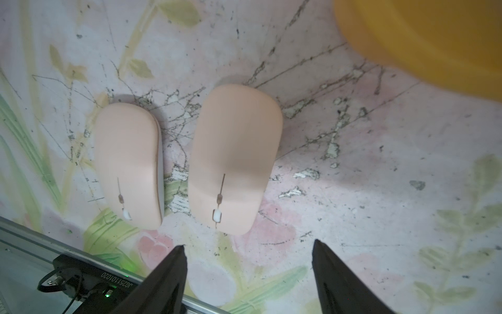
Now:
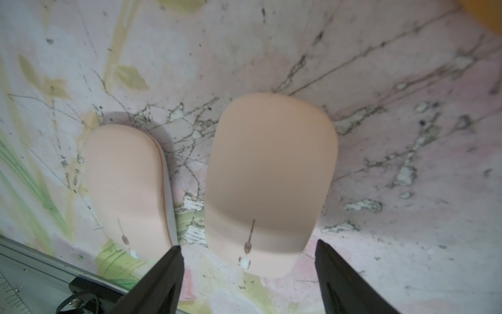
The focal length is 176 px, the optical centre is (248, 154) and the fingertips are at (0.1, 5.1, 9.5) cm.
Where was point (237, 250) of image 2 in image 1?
[212, 203]
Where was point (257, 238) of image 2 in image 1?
[227, 192]
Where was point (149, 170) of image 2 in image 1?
[148, 139]
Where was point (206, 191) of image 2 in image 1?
[191, 162]
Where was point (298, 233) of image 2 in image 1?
[255, 187]
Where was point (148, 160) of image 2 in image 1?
[148, 131]
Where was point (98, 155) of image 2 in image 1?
[107, 126]
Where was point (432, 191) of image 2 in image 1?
[350, 162]
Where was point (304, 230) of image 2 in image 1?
[261, 186]
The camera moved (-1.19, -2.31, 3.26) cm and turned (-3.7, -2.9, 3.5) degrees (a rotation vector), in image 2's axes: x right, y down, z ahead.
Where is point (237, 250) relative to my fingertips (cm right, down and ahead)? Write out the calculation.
In image 1: (212, 203)
Lens distortion: small
With the camera's turn undone = (212, 203) rotated by (3.7, 2.9, -3.5) degrees = (224, 192)
Disparity in y = 192 - 250 = -58 px
Pixels from centre = 192 - 154 = 38 px
Depth = (focal length · move down - pixels from centre · move ahead) / disparity = (176 · (-2.31) - 38 · 3.26) / (-58) = (-406.56 - 123.88) / (-58) = -530.44 / (-58) = 9.1 cm
Right of the camera ≈ -0.5 cm
Down from the camera ≈ 4.7 cm
Offset = (right, down, depth) - fingertips = (-0.5, 4.7, 9.1) - (0.1, 5.1, 9.5) = (-0.6, -0.4, -0.4) cm
Between the fingers? yes
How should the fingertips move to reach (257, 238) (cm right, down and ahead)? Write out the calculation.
In image 1: (227, 192)
Lens distortion: small
With the camera's turn undone = (227, 192) rotated by (3.7, 2.9, -3.5) degrees = (238, 181)
Disparity in y = 181 - 238 = -57 px
Pixels from centre = 181 - 154 = 27 px
Depth = (focal length · move down - pixels from centre · move ahead) / disparity = (176 · (-2.31) - 27 · 3.26) / (-57) = (-406.56 - 88.02) / (-57) = -494.58 / (-57) = 8.7 cm
Right of the camera ≈ 0.5 cm
Down from the camera ≈ 3.9 cm
Offset = (right, down, depth) - fingertips = (0.5, 3.9, 8.7) - (0.1, 5.1, 9.5) = (0.4, -1.2, -0.8) cm
Between the fingers? maybe
